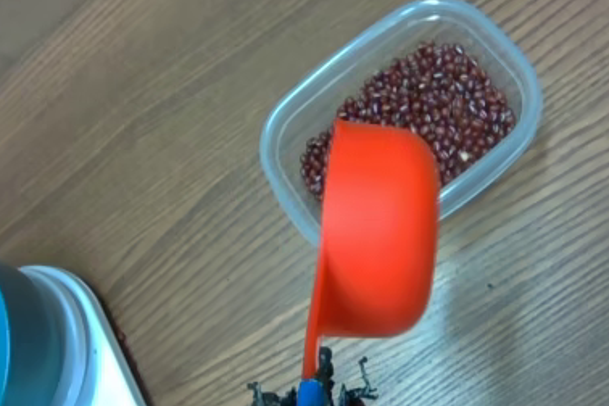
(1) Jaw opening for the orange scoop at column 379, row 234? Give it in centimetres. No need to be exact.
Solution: 3 centimetres
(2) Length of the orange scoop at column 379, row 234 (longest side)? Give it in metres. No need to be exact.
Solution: 0.05 metres
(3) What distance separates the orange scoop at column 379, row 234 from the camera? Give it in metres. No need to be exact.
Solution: 0.12 metres
